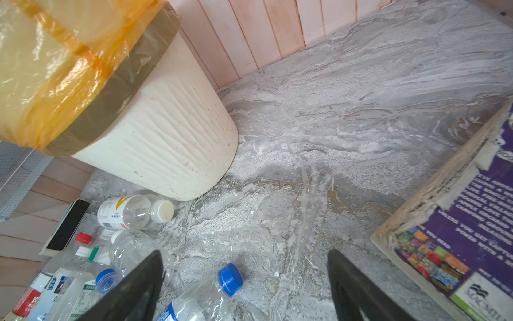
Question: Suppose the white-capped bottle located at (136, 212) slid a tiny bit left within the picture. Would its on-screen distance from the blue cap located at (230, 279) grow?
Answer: Yes

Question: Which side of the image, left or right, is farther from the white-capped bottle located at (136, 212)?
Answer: Right

